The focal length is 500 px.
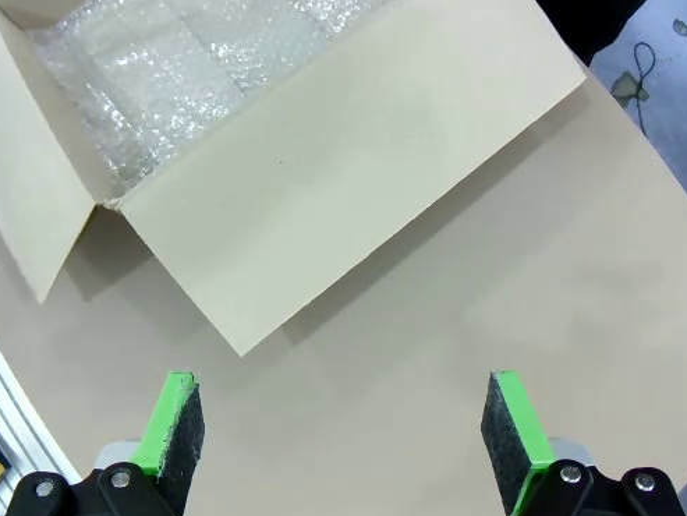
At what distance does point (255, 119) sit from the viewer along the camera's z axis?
0.315m

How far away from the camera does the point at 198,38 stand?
16.39 inches

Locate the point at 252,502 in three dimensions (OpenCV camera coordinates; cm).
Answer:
(-7.4, 19.9, 37.5)

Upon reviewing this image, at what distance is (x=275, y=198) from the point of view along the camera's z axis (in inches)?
12.13

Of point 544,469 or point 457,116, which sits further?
point 457,116

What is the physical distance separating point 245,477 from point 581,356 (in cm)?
29.6

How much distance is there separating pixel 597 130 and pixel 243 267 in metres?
0.338

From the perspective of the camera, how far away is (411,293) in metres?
0.394

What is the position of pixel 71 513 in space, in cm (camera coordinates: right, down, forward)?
(-5.6, 5.2, 8.3)

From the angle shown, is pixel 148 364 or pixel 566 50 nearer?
pixel 566 50

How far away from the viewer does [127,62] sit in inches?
16.14

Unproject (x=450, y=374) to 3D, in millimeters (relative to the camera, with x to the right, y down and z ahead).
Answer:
(85, 92, 386)

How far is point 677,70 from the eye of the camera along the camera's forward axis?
134.4cm

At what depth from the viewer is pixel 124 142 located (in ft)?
1.305

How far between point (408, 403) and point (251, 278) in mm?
169

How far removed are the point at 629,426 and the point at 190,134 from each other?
457 millimetres

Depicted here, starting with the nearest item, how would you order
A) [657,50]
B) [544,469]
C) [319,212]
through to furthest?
[544,469], [319,212], [657,50]

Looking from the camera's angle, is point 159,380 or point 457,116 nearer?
point 457,116

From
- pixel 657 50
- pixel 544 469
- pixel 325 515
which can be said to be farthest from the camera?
pixel 657 50

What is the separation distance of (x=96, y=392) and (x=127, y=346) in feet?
0.166

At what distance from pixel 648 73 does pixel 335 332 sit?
1.515 m

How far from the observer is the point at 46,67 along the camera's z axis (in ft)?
1.219

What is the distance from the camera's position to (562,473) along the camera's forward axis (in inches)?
3.58
